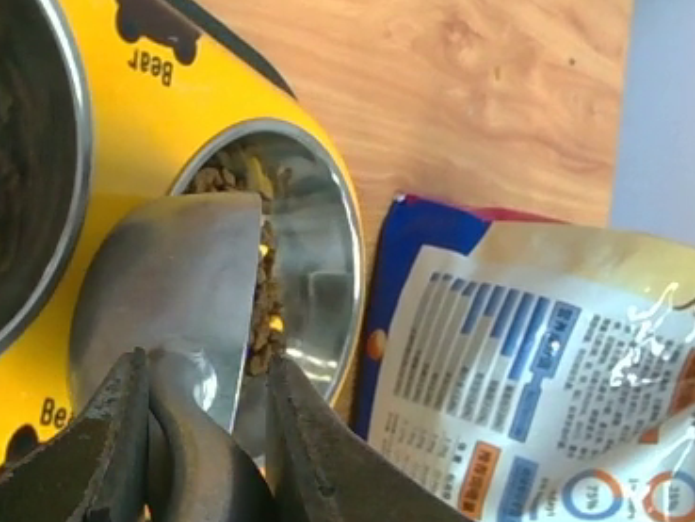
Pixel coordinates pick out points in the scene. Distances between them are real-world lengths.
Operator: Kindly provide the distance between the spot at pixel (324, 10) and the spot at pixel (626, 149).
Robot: 566 mm
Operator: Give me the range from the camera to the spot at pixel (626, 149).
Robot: 897 mm
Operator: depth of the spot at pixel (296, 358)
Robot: 373 mm
